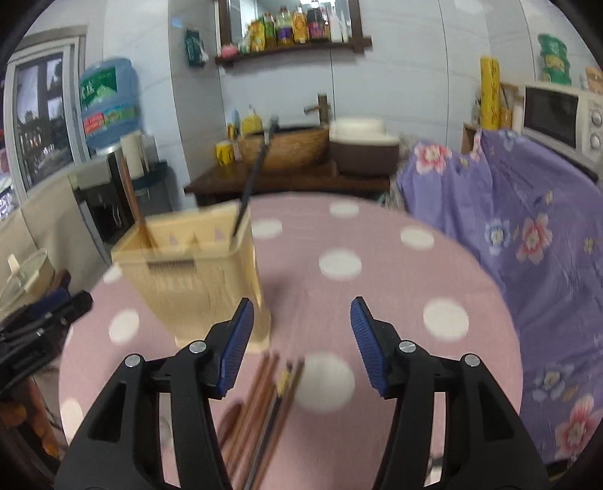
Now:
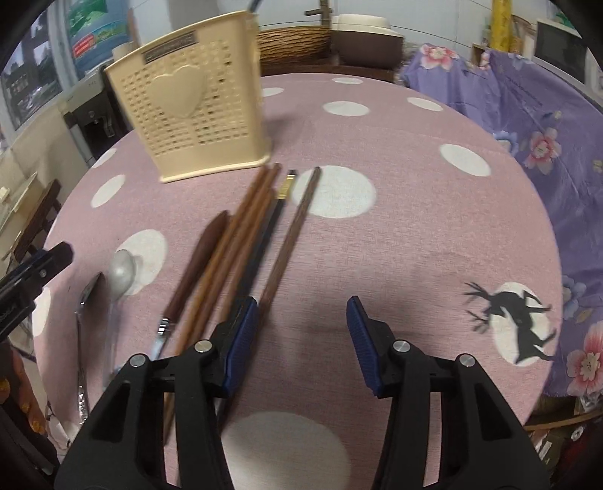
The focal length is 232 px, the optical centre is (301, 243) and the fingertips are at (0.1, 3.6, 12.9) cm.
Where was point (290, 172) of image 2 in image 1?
[287, 364]
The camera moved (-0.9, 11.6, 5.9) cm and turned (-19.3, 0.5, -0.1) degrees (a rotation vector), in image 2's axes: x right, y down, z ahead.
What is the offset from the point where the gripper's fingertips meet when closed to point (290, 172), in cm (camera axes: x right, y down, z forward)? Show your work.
Match in image 1: (287, 364)
Lens distortion: too large to triangulate
Estimated depth ≈ 20.5 cm
Right of the camera ≈ -1.0 cm
Down from the camera ≈ -6.5 cm
Offset = (right, down, depth) − fingertips = (-1.0, -6.5, 20.5) − (0.1, 3.6, 12.9) = (-1.1, -10.1, 7.6) cm
If I closed now, would that point be between the fingertips? no
